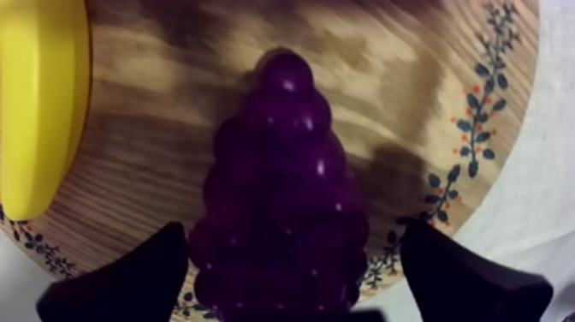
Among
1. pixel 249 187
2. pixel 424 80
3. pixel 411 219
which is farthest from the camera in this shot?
pixel 411 219

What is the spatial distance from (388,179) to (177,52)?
0.107 meters

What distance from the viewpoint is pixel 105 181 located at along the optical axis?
0.147m

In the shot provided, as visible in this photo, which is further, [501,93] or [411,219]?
[411,219]

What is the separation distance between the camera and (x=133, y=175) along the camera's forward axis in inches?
5.76

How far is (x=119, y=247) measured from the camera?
162 millimetres

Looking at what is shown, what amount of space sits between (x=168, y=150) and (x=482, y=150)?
0.145 metres

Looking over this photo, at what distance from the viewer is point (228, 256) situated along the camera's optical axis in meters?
0.105

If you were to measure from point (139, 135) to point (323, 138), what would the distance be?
0.274 feet

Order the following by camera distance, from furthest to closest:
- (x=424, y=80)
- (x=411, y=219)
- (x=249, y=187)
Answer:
(x=411, y=219)
(x=424, y=80)
(x=249, y=187)

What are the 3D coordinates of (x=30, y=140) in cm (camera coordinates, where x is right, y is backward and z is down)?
(-9.9, -9.9, -0.9)

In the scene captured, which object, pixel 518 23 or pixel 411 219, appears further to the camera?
pixel 411 219

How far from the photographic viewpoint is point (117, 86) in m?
0.128

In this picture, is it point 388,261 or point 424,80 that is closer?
point 424,80

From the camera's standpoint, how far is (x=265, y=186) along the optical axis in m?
0.105

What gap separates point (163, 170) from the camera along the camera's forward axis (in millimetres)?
146

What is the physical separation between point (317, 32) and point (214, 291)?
104 millimetres

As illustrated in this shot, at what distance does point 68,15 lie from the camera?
3.75 inches

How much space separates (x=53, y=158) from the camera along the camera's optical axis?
0.113 m

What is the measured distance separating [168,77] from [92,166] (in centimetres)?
6.2

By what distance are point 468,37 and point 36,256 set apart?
264 millimetres

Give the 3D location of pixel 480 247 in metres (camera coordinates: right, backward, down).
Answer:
(0.121, -0.177, 0.052)

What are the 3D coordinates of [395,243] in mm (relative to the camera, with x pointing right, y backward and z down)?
(54, -157, 40)
